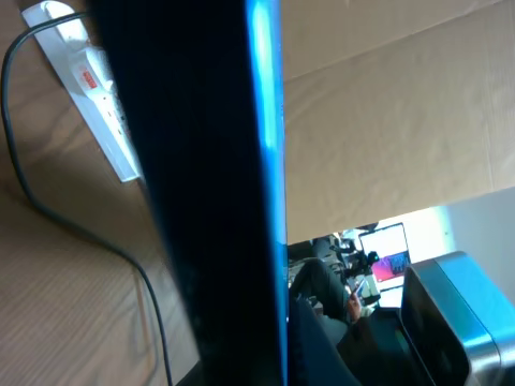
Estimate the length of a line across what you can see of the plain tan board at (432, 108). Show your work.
Actual size ≈ 40.0 cm
Edge pixels: (413, 35), (456, 200)
Apparent size = √((456 − 413)² + (200 − 35)²) = 171 px
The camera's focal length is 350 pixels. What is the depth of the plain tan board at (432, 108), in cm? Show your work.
Distance from the camera = focal length × actual size ÷ apparent size = 350 × 40.0 ÷ 171 = 81.9 cm
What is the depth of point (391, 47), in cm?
71.9
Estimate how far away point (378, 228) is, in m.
2.719
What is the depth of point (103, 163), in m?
0.406
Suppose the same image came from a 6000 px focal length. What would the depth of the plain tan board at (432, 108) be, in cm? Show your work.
Distance from the camera = focal length × actual size ÷ apparent size = 6000 × 40.0 ÷ 171 = 1403.5 cm
